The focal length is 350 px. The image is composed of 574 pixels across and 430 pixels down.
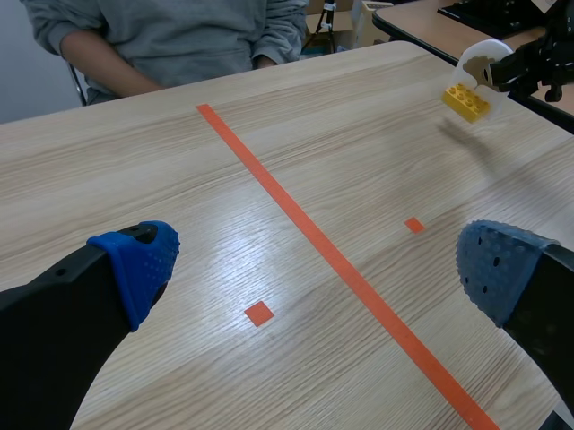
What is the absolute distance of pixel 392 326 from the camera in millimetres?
329

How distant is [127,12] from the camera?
565 mm

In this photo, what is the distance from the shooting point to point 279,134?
485 millimetres

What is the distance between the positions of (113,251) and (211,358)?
0.234 meters

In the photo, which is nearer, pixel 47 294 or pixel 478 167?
pixel 47 294

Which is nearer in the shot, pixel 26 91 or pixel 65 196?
pixel 65 196

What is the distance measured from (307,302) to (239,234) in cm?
10.2

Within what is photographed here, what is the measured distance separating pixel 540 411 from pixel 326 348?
188 millimetres

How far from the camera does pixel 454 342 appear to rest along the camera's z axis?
326 millimetres

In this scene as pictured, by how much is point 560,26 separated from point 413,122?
0.669 feet

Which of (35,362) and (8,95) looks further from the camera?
(8,95)

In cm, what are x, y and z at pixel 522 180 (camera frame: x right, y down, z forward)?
(32.7, -5.9, 49.1)

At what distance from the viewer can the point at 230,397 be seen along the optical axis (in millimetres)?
274

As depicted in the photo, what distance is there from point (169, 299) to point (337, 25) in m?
2.065

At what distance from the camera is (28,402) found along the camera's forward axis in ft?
0.207

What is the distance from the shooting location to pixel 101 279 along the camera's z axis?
3.17 inches

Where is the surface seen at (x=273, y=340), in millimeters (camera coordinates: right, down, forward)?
(-15, 103, 306)

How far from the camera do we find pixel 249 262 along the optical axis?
0.352m

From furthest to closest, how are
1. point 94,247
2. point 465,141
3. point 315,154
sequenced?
point 465,141 > point 315,154 > point 94,247

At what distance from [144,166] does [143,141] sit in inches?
1.83

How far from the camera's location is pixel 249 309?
322mm

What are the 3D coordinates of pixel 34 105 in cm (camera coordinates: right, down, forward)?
(-60.7, -27.8, 82.8)

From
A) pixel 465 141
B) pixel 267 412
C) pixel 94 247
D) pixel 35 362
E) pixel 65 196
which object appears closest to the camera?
pixel 35 362
